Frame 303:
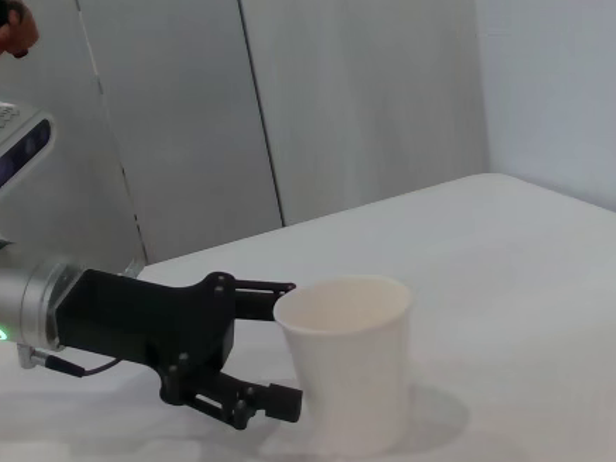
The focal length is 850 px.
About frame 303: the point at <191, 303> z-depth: 458 mm
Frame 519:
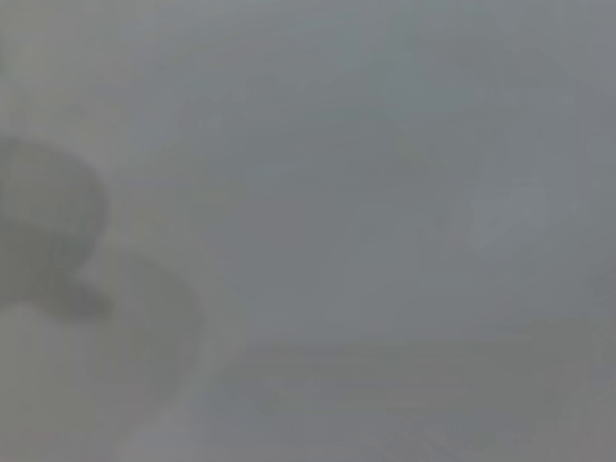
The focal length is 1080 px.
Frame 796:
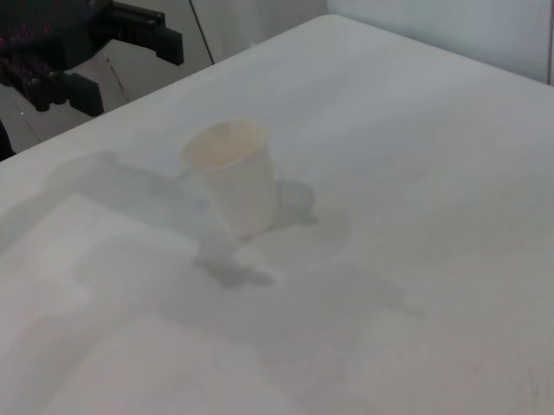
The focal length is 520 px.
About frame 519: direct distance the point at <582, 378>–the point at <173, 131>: 161 mm
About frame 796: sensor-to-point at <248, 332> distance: 378 mm
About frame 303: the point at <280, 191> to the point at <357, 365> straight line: 1724 mm
